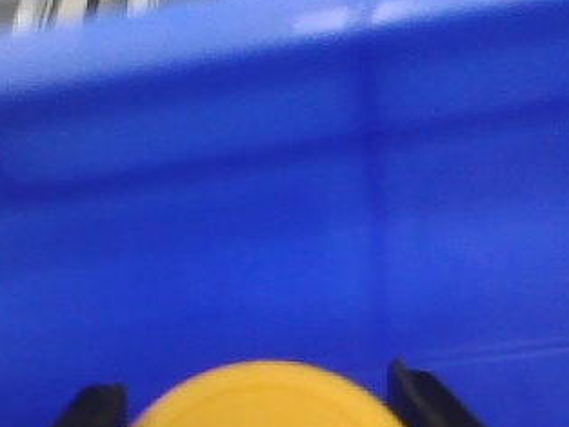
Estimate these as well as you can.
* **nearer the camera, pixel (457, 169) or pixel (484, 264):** Pixel (457, 169).
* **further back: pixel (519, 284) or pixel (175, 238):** Pixel (519, 284).
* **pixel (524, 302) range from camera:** 25 cm.
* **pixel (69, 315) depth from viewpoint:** 23 cm.
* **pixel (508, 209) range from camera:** 21 cm.
